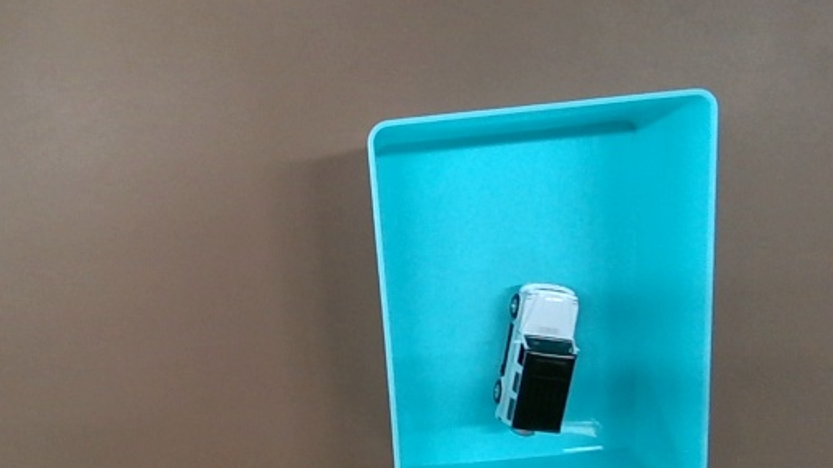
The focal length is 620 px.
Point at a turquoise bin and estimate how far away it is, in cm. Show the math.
Pixel: (583, 196)
Edge pixels: (384, 326), (710, 299)
Size in the image = √((710 − 384)² + (326 − 299)²) = 327 px
Physical size ≈ 25.5 cm
Depth = focal length × physical size ÷ size in the image = 620 × 25.5 ÷ 327 = 48.3 cm
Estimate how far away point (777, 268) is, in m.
0.54
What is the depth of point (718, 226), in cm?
53.4
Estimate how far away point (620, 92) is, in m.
0.51
